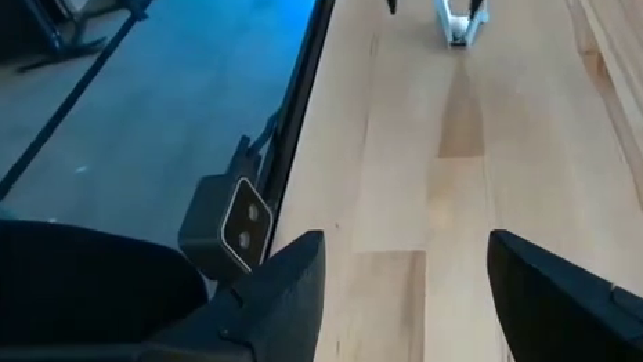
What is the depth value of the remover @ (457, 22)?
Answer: Roughly 37.1 cm
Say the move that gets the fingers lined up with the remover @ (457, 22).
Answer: 6.0 cm to the right, 4.0 cm up
